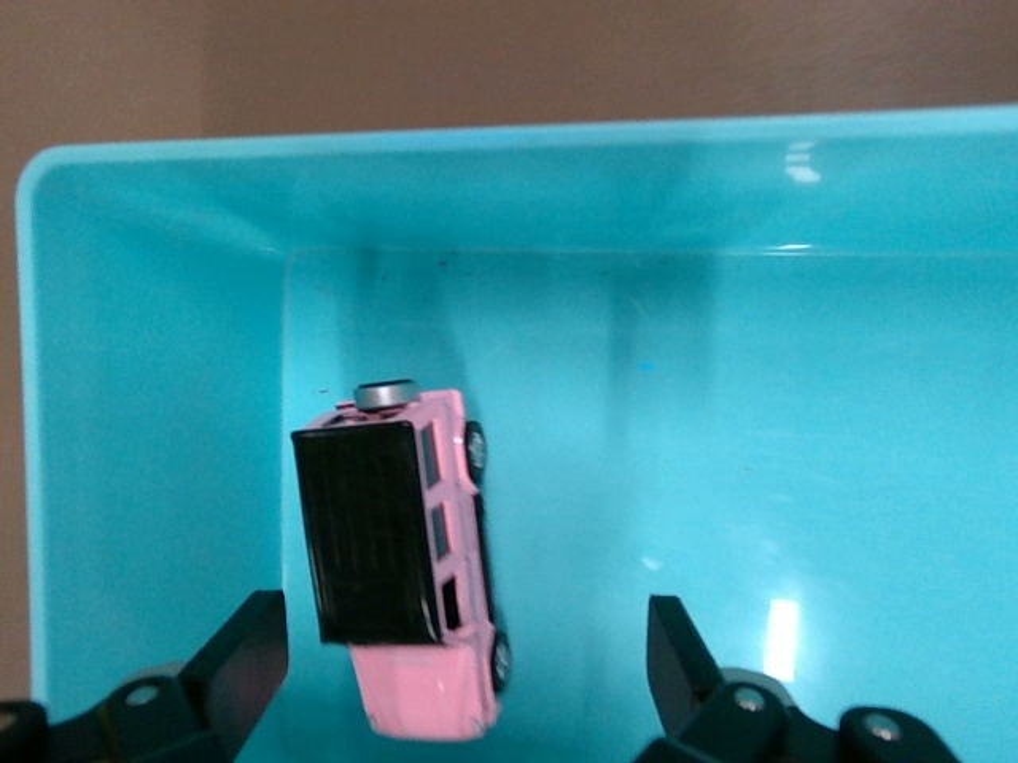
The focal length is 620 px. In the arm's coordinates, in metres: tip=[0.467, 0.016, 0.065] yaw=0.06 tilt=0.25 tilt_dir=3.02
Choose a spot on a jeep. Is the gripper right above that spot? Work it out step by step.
Jeep: pixel (404, 560)
Where the gripper would land: (527, 529)
Gap right in the picture ≈ -0.029 m
Gap up in the picture ≈ 0.003 m
Picture right, in the arm's axes = (cos(yaw), sin(yaw)) = (cos(0.06), sin(0.06)) = (0.998, 0.060)
Picture up, in the arm's axes = (-sin(yaw), cos(yaw)) = (-0.060, 0.998)
Move = gap right * picture right + gap up * picture up = -0.029 * (0.998, 0.060) + 0.003 * (-0.060, 0.998) = (-0.029, 0.001) m
New position = tip + move = (0.467, 0.016) + (-0.029, 0.001) = (0.438, 0.017) m
Length of the move = sqrt((-0.029)^2 + 0.001^2) = 0.029 m
Lined up (within 0.02 m)? 0.029 >= 0.02, so no
